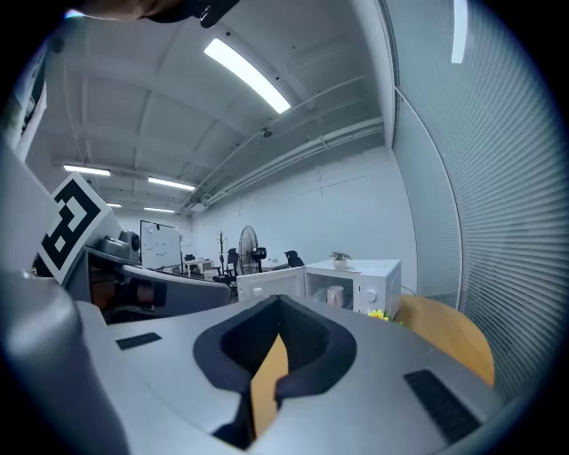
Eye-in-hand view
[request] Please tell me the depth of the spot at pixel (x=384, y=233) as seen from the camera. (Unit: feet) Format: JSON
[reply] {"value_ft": 5.7}
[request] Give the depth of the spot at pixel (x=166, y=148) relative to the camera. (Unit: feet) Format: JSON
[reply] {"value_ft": 7.7}
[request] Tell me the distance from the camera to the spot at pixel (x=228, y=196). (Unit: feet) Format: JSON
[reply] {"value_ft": 13.9}
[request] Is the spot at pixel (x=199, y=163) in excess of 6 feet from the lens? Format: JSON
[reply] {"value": true}
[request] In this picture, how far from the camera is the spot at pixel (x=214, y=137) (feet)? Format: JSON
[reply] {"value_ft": 8.4}
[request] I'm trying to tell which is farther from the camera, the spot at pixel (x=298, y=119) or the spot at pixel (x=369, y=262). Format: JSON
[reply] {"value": "spot at pixel (x=298, y=119)"}
